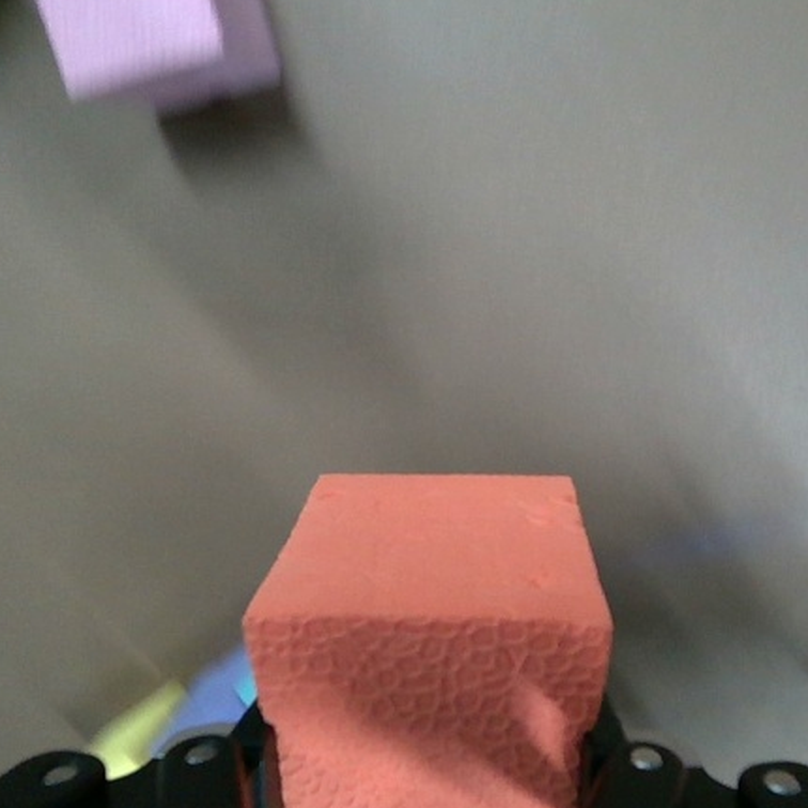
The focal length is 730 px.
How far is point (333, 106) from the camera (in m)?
0.309
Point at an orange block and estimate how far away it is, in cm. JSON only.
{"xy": [429, 628], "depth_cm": 11.7}
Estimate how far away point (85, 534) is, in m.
0.378
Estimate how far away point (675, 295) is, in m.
0.323
